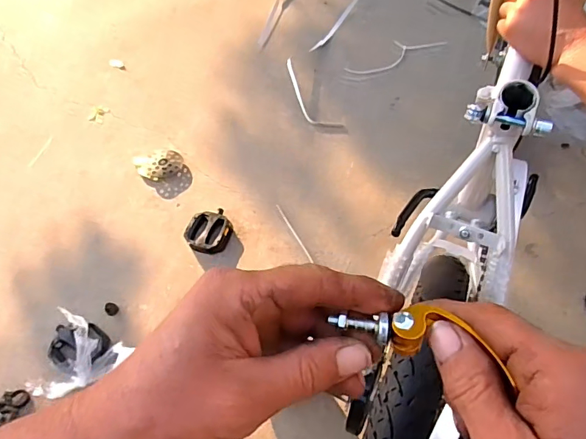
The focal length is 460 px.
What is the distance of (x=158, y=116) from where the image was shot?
3.393 ft

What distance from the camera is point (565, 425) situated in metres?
0.159

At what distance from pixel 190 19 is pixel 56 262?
727 millimetres

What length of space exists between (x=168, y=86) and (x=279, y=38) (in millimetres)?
298

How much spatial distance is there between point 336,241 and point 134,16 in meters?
0.875

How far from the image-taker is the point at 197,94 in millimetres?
1063

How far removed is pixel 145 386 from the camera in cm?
19.5

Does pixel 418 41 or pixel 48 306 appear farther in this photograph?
pixel 418 41

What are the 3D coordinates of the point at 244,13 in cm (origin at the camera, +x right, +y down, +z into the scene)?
(-12.4, -54.0, 121.2)

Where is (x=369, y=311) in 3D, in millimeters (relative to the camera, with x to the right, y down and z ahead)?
(37, 44, 219)

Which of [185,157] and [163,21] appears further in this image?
[163,21]

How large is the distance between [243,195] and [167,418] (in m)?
0.711

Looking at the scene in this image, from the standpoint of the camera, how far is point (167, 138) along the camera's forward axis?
987 mm

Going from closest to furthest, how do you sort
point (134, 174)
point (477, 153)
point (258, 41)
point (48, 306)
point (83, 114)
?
point (477, 153), point (48, 306), point (134, 174), point (83, 114), point (258, 41)

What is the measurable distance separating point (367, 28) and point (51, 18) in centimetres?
85.2

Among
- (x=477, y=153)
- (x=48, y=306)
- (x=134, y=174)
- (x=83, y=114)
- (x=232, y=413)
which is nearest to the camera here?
(x=232, y=413)

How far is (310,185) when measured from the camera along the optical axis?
2.918 ft

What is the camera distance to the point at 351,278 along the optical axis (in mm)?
216

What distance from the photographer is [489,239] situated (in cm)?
42.0

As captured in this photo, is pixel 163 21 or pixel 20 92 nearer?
pixel 20 92

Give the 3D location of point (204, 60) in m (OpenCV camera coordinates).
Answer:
(-0.211, -0.383, 1.122)

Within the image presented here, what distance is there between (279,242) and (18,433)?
623 millimetres

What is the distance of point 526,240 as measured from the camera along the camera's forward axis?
78.2cm
